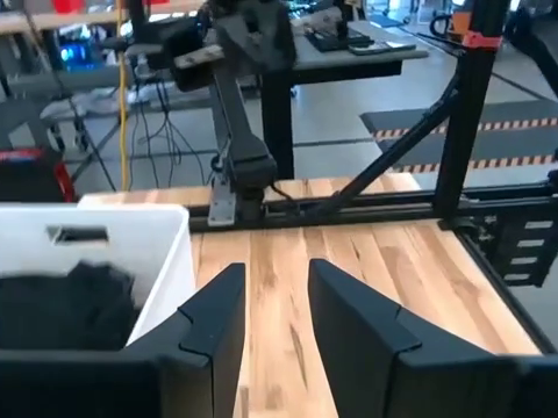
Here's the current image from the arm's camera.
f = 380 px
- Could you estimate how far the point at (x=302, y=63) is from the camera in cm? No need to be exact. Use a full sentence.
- The distance from the camera to the point at (x=302, y=63) is 110 cm.
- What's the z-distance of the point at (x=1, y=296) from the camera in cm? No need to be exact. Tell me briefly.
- The depth at the point at (x=1, y=296) is 27 cm.
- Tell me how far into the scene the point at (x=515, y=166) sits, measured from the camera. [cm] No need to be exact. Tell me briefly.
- The depth of the point at (x=515, y=166) is 259 cm.
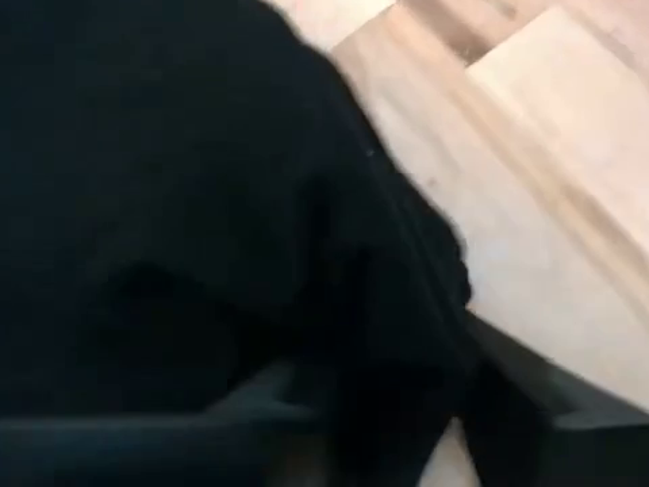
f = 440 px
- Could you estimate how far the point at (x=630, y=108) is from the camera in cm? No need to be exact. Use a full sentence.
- The distance from the camera to the point at (x=630, y=108) is 10 cm.
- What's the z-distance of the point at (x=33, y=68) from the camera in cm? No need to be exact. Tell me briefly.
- The depth at the point at (x=33, y=68) is 12 cm.
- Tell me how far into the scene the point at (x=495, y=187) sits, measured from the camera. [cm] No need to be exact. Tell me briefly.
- The depth of the point at (x=495, y=187) is 10 cm.
